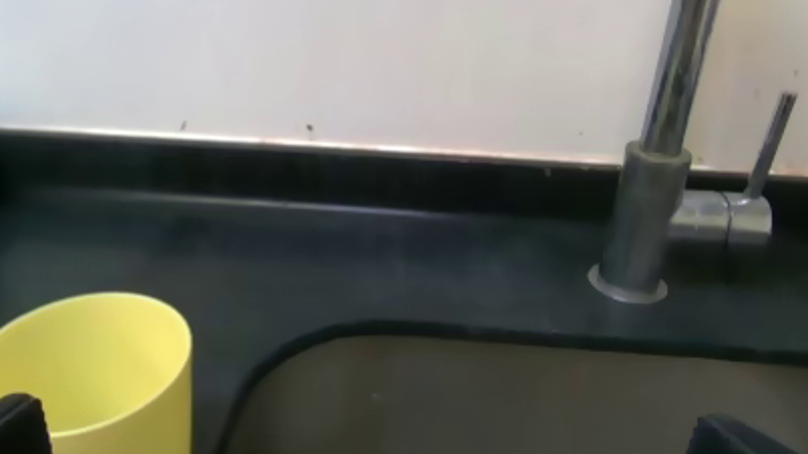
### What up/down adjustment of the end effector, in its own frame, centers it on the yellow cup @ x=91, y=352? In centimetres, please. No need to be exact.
down: 10 cm

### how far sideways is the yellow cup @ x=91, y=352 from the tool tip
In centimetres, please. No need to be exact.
left: 11 cm

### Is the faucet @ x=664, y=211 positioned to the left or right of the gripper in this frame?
right

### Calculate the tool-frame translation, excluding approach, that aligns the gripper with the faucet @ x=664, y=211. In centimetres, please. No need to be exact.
right: 16 cm, down: 10 cm

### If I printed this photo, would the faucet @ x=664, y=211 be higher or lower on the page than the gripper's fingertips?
higher

